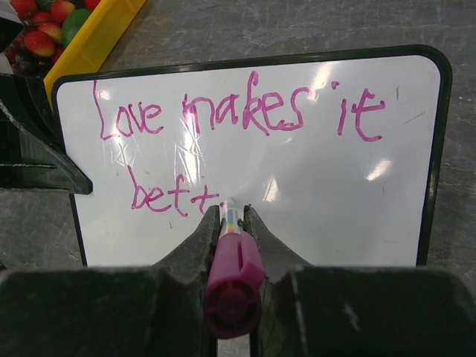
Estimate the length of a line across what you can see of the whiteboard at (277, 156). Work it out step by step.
Physical span ~ 28.9 cm
Edge pixels: (70, 156), (439, 156)
Span in the image = 439 - 70 = 369 px
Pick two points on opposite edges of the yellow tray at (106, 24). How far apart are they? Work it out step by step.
Physical span ~ 5.9 cm
Edge pixels: (75, 36), (105, 58)
Span in the image = sqrt((105 - 75)**2 + (58 - 36)**2) = 37 px
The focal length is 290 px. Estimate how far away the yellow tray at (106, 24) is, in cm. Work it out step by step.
Distance = focal length * physical span / span in the image = 290 * 5.9 / 37 = 46.2 cm
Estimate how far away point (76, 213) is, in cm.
28.0
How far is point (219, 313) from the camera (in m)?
0.071
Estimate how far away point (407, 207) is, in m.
0.182
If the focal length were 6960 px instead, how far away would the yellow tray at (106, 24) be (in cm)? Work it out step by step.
Distance = focal length * physical span / span in the image = 6960 * 5.9 / 37 = 1109.8 cm
